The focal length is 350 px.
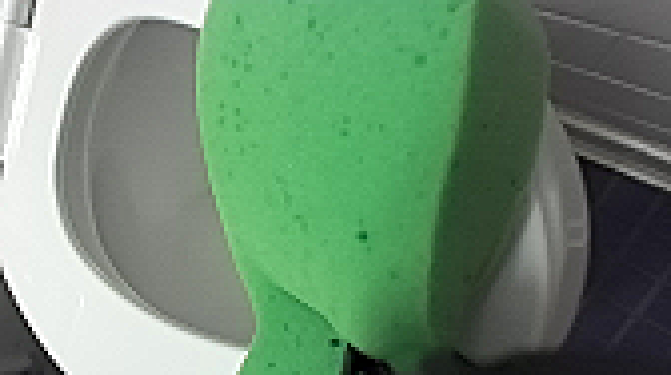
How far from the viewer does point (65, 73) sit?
0.303 m

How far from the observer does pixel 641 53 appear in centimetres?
23.4

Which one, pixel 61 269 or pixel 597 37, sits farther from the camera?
pixel 61 269

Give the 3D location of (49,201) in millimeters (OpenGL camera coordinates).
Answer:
(-248, -10, -311)

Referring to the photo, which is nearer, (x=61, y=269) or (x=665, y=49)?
(x=665, y=49)

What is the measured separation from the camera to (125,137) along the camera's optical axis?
343 millimetres

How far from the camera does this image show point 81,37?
292mm

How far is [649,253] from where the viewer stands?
450 mm

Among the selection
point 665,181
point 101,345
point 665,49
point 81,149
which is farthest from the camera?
point 665,181

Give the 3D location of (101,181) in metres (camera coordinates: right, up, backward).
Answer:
(-0.220, 0.009, -0.341)

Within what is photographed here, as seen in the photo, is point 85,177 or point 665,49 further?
point 85,177

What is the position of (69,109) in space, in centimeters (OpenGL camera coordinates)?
(-23.2, 7.3, -31.4)

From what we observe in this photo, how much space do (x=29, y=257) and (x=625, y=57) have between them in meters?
0.509

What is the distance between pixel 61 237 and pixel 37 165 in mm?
74

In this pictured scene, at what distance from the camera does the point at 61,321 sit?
0.950ft

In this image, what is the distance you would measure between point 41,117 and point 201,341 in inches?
10.07

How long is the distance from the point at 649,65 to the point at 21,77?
1.662 ft

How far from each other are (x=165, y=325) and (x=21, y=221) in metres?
0.198

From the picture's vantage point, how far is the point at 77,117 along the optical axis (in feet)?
1.059

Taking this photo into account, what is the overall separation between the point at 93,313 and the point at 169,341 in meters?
0.086

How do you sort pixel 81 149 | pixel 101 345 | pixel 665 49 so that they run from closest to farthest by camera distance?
pixel 665 49, pixel 101 345, pixel 81 149

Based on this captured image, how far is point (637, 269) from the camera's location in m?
0.456

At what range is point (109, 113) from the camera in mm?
336
